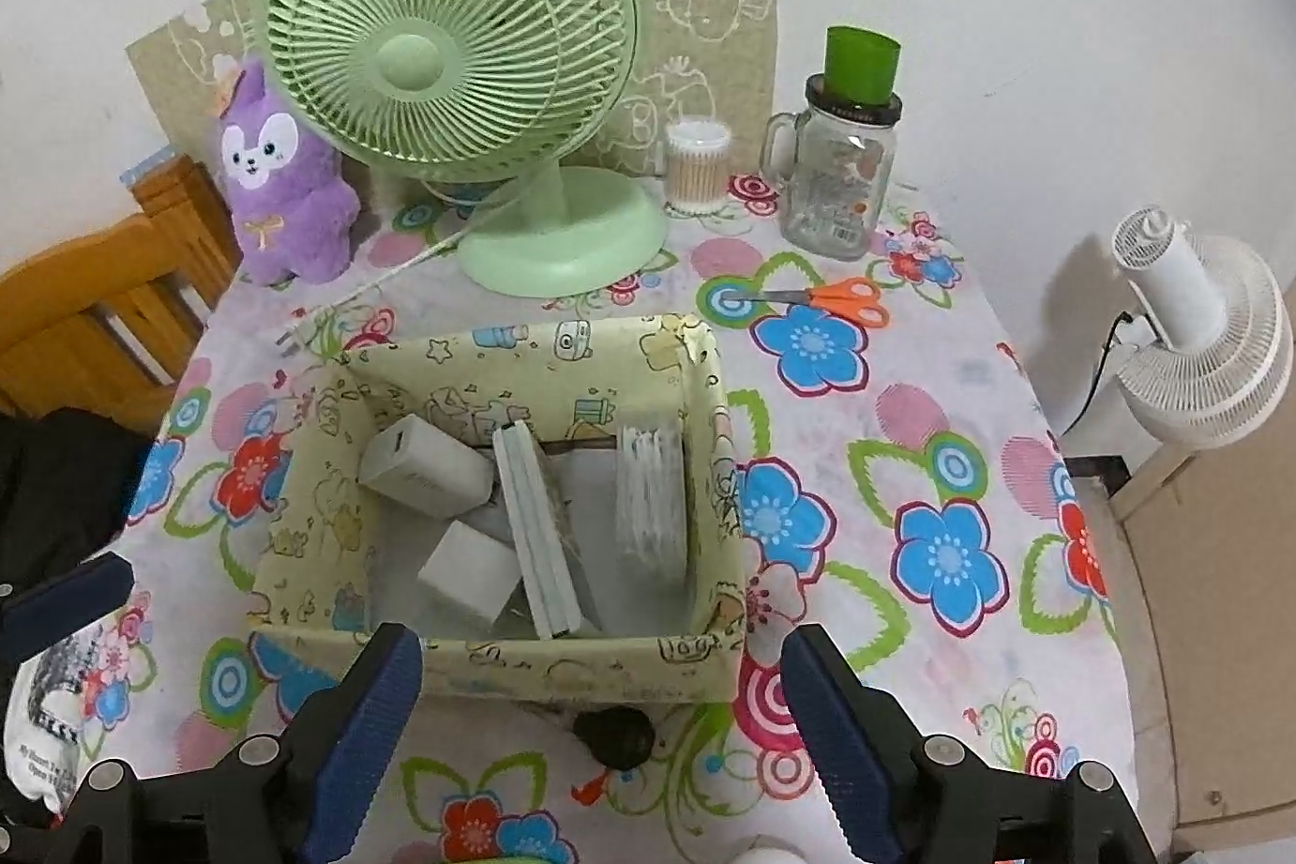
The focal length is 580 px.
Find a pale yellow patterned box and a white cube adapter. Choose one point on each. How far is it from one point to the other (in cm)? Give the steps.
Pale yellow patterned box: pixel (584, 664), depth ≈ 18.6 cm
White cube adapter: pixel (468, 570), depth ≈ 27.4 cm
Difference across the image ≈ 6.1 cm
Depth difference = 27.4 - 18.6 = 8.8 cm
Distance = √(difference across the image² + depth difference²) = √(6.1² + 8.8²) = 10.7 cm
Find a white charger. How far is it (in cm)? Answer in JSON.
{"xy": [427, 462], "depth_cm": 27.2}
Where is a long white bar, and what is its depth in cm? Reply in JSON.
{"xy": [537, 523], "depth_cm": 26.6}
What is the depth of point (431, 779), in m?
0.256
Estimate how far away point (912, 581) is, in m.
0.284
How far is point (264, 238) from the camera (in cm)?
41.6
